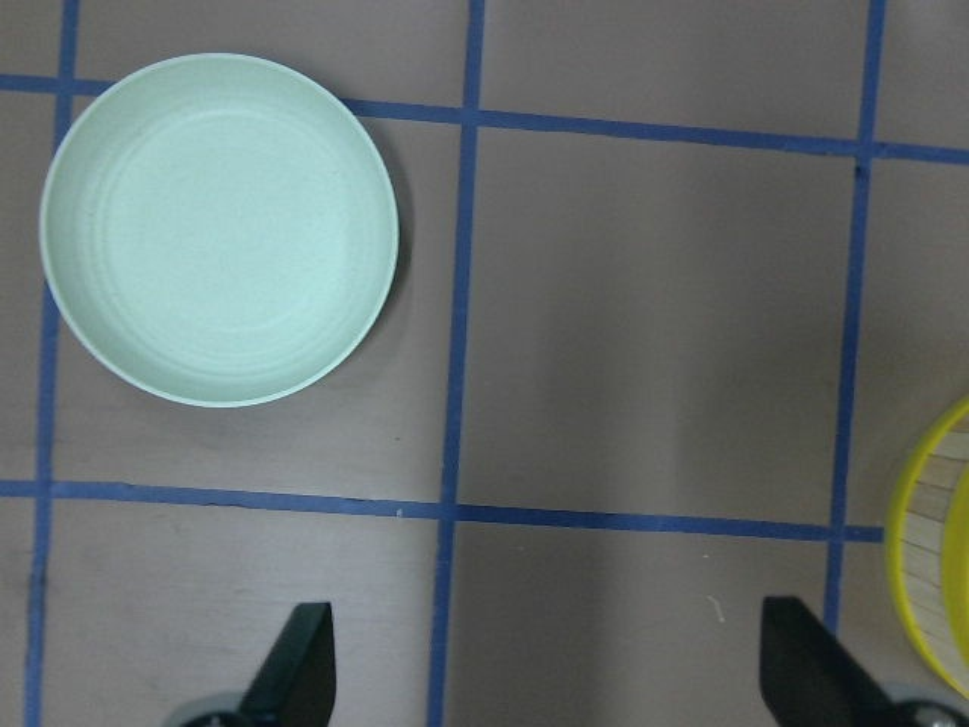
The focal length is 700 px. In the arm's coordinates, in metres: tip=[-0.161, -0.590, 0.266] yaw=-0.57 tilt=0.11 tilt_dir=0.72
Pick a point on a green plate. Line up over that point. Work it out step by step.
Green plate: at (220, 211)
Going straight down, the gripper lands at: (495, 460)
Error right in the picture ≈ -0.162 m
Error up in the picture ≈ 0.151 m
Picture right, in the arm's axes = (cos(yaw), sin(yaw)) = (cos(-0.57), sin(-0.57)) = (0.842, -0.540)
Picture up, in the arm's axes = (-sin(yaw), cos(yaw)) = (0.540, 0.842)
Move = error right × picture right + error up × picture up = -0.162 × (0.842, -0.540) + 0.151 × (0.540, 0.842) = (-0.055, 0.215) m
Target = tip + move = (-0.161, -0.590) + (-0.055, 0.215) = (-0.216, -0.375) m
Distance to move = √((-0.055)² + 0.215²) = 0.222 m
Already lined up (within 0.02 m)? 0.222 ≥ 0.02, so no
